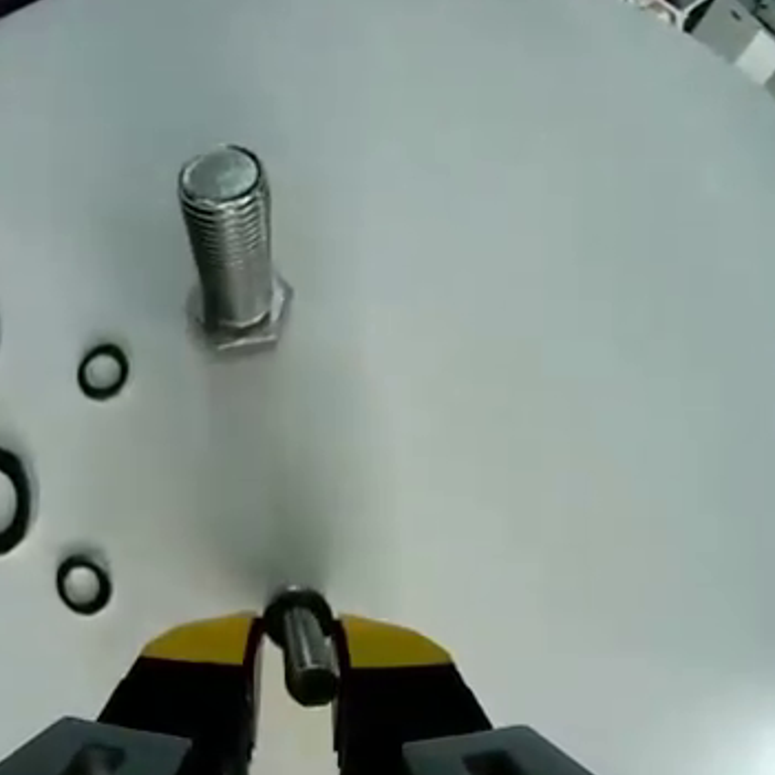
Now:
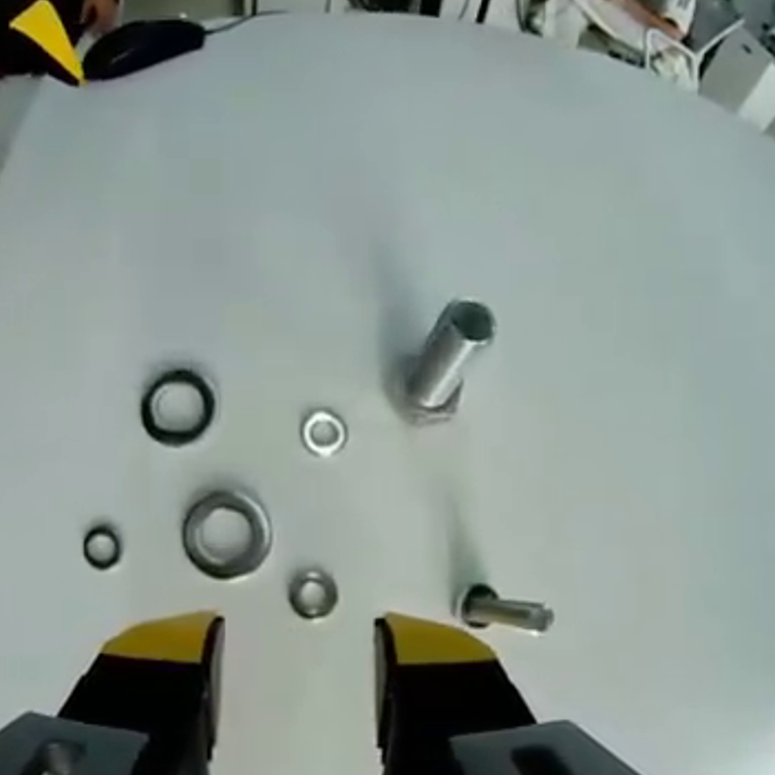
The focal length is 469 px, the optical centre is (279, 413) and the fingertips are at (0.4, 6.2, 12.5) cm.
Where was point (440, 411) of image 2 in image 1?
[255, 333]
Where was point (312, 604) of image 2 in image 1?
[83, 593]
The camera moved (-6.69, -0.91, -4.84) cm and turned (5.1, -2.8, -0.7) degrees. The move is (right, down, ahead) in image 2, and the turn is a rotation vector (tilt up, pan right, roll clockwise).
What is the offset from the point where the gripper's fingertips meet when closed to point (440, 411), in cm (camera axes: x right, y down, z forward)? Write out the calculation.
In image 1: (255, 333)
Lens distortion: small
Corrected for the turn = (255, 333) rotated by (-5.1, 2.8, 0.7) degrees = (279, 375)
Disparity in x = 279 - 440 = -161 px
Pixels from centre = 279 - 279 = 0 px
Depth = (focal length × move right - pixels from centre × move ahead) / disparity = (469 × (-6.69) - 0 × (-4.84)) / (-161) = (-3137.61 - 0) / (-161) = -3137.61 / (-161) = 19.5 cm
Right of the camera ≈ 7.0 cm
Down from the camera ≈ -0.1 cm
From the fingertips = (right, down, depth) - fingertips = (7.0, -0.1, 19.5) - (0.4, 6.2, 12.5) = (6.6, -6.3, 7.0) cm
Would the fingertips close on that exact spot? no
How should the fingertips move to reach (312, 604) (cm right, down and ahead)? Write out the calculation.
In image 1: (83, 593)
Lens distortion: too large to triangulate
Estimated depth ≈ 17.4 cm
Right of the camera ≈ 1.3 cm
Down from the camera ≈ 7.5 cm
From the fingertips = (right, down, depth) - fingertips = (1.3, 7.5, 17.4) - (0.4, 6.2, 12.5) = (0.9, 1.3, 4.9) cm
Would the fingertips close on that exact spot? no
